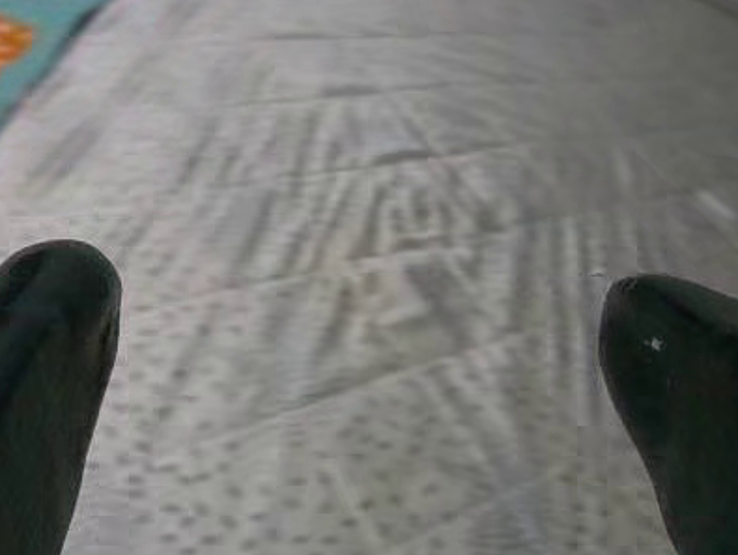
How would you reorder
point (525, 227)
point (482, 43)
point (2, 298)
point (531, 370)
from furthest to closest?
point (482, 43), point (525, 227), point (531, 370), point (2, 298)

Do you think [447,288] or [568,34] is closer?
[447,288]

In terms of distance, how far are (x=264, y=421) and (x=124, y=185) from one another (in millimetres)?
200

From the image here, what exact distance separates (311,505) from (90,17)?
455mm

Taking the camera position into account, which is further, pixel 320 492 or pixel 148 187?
pixel 148 187

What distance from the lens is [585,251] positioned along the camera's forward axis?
678 millimetres

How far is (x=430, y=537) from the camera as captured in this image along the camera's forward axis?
1.427 feet

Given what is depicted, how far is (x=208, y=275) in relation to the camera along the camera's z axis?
0.497 metres

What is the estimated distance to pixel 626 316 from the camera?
0.321 ft

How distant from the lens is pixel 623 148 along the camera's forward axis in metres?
0.833

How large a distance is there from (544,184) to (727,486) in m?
0.669

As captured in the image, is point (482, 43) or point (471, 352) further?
point (482, 43)

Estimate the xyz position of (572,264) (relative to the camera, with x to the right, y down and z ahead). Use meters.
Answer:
(0.170, -0.011, 0.658)

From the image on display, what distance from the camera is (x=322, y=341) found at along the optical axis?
1.633ft

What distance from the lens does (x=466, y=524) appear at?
45.0 cm

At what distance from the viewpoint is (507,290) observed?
601mm

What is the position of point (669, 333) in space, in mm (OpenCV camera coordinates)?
(34, 6, 88)

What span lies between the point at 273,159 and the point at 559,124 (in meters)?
0.357

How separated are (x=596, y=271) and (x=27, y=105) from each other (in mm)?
474

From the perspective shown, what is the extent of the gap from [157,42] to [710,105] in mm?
712

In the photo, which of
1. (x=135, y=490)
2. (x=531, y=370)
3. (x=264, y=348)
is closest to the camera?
(x=135, y=490)

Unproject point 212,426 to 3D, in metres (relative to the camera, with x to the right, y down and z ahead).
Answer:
(-0.088, 0.084, 0.428)

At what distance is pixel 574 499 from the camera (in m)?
0.491
